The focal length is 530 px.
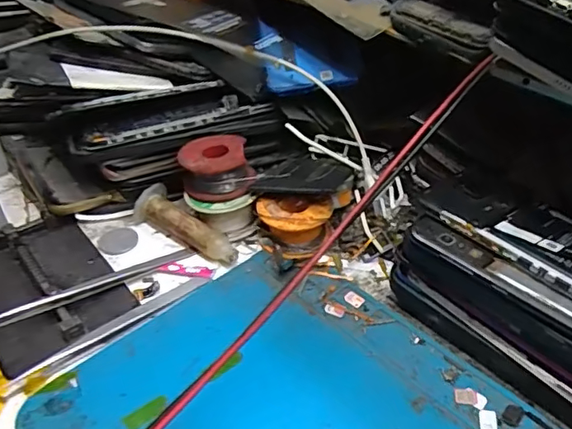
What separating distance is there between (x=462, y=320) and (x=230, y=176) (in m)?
0.185

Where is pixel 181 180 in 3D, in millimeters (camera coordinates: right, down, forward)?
(-80, -26, 417)

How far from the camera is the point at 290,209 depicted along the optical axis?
0.374m

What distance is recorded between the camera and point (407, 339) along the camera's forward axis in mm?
320

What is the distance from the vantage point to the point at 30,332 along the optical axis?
329 millimetres

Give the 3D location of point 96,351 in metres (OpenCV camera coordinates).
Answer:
(-0.109, 0.080, 0.319)

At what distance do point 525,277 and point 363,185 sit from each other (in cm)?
17.0

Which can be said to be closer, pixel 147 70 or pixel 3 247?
pixel 3 247

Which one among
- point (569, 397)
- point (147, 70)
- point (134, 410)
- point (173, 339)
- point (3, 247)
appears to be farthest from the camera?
point (147, 70)

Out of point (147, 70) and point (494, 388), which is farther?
point (147, 70)

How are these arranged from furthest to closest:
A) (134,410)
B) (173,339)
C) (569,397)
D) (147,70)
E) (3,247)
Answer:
1. (147,70)
2. (3,247)
3. (173,339)
4. (134,410)
5. (569,397)

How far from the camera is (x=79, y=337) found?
0.322 metres

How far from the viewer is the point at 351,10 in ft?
1.164

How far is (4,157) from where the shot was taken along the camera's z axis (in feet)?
1.540

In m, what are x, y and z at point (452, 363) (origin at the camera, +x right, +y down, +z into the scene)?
(0.099, 0.088, 0.306)

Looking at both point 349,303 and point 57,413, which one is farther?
point 349,303

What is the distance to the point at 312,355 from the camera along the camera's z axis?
31.4 cm

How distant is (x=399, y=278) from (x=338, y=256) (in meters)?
0.062

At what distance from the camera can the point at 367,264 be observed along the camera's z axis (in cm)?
37.2

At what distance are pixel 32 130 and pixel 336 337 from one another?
1.055 feet

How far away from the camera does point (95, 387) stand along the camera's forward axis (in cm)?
30.2

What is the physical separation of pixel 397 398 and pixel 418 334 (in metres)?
0.048

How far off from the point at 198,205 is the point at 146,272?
0.058 meters
